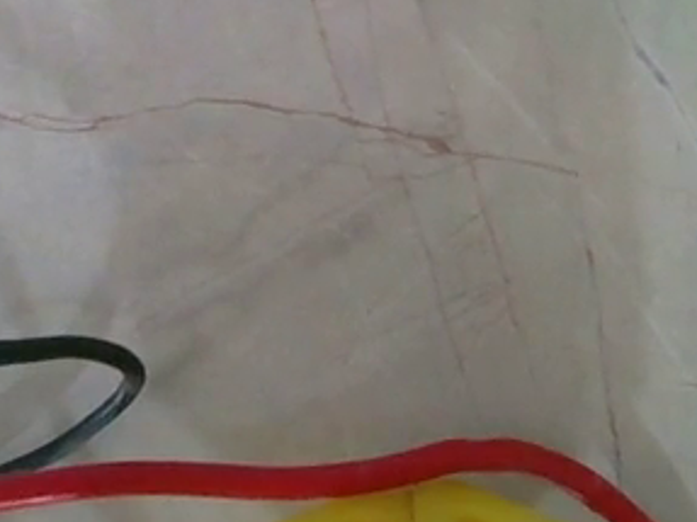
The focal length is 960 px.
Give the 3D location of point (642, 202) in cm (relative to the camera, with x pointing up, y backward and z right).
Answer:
(0.6, -9.6, 3.0)

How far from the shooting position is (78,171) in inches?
3.95

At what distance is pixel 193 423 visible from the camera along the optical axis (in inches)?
3.91

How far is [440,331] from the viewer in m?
0.097

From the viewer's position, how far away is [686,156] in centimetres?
9.5

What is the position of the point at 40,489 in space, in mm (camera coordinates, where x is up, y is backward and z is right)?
(-22, -98, -30)

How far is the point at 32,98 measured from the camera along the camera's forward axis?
10.1 centimetres

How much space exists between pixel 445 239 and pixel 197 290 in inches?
1.02

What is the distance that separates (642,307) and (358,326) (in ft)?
0.094

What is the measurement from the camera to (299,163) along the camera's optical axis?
0.323 ft

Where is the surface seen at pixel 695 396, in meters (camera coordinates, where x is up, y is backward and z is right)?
(-0.014, -0.095, 0.035)

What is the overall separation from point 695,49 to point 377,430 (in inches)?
2.00

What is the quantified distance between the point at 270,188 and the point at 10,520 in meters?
0.043

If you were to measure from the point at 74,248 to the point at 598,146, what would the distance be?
55mm

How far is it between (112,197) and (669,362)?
0.194ft

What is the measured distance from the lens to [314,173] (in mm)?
98

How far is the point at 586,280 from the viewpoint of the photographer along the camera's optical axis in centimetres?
9.6

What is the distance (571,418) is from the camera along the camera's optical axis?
0.316 ft
